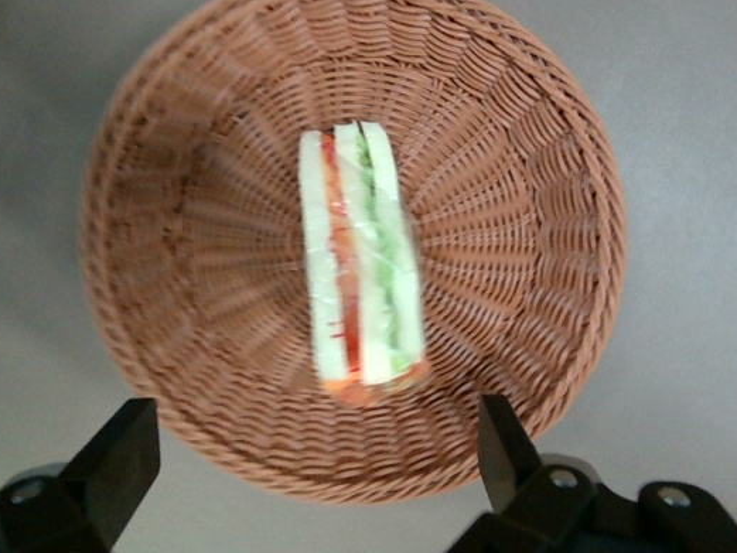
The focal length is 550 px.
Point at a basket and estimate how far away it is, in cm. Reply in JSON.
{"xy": [188, 341], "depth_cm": 33.3}
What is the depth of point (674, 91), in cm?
32.2
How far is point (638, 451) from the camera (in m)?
0.37
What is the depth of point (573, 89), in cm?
27.2
